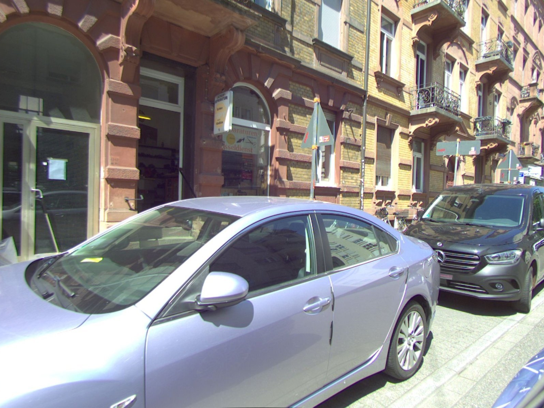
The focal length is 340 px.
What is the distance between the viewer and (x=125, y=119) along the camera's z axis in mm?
11058

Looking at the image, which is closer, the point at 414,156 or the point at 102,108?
the point at 102,108

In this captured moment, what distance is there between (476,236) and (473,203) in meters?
2.33

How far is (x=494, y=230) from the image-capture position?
15.3 feet

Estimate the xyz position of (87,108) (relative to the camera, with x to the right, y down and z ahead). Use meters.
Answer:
(-2.94, -1.47, 5.28)

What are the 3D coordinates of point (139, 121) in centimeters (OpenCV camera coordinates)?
(-453, -272, 1137)

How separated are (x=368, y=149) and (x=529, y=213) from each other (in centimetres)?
607

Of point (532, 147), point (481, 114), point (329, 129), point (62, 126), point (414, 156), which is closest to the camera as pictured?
point (62, 126)

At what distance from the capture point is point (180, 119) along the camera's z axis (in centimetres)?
650

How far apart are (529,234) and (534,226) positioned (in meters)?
0.30

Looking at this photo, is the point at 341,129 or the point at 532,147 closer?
the point at 341,129

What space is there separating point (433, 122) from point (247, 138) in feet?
28.0

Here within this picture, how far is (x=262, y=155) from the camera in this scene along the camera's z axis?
7.87 metres

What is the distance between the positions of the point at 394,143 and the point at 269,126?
5780mm

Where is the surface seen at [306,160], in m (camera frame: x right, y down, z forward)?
(0.88, -1.09, 8.77)

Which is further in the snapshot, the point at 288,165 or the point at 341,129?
the point at 341,129

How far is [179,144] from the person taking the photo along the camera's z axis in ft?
21.5

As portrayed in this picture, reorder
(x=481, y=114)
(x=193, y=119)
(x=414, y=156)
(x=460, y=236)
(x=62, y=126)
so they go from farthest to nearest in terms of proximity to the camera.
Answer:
(x=481, y=114) > (x=414, y=156) > (x=193, y=119) > (x=62, y=126) > (x=460, y=236)

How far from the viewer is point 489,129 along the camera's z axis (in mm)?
15921

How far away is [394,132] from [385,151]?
70 cm

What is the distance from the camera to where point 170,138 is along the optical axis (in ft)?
22.6

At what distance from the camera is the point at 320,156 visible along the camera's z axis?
33.1 ft

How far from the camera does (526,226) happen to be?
496 cm
